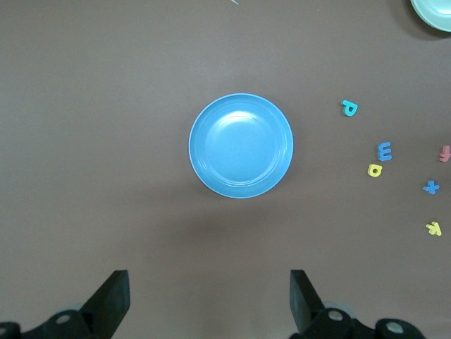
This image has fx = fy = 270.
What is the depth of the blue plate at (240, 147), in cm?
50.4
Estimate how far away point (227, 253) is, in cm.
57.6
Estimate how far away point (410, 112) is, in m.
0.542
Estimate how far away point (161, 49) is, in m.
0.499
